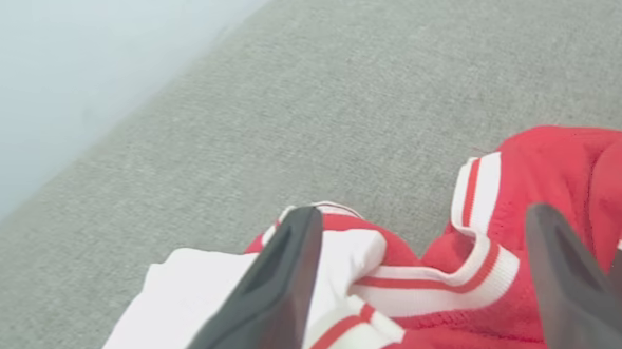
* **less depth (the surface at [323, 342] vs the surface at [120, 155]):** The surface at [323, 342]
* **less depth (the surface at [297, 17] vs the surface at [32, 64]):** The surface at [297, 17]
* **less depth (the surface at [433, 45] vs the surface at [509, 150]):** The surface at [509, 150]
